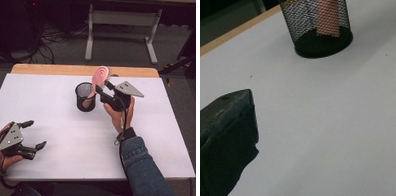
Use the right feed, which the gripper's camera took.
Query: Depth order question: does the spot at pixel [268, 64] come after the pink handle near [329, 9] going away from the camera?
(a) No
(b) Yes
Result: b
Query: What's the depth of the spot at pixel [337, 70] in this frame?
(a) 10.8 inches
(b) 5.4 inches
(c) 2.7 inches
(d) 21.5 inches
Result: a
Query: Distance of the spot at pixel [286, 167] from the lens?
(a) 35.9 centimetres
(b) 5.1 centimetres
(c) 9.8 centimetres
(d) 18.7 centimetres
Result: d
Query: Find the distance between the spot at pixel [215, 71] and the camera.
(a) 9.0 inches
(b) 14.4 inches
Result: b
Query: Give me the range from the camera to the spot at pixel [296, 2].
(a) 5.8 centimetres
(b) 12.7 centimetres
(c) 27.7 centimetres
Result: c
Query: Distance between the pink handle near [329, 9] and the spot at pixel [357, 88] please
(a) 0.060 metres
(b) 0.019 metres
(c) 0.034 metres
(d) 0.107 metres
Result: d
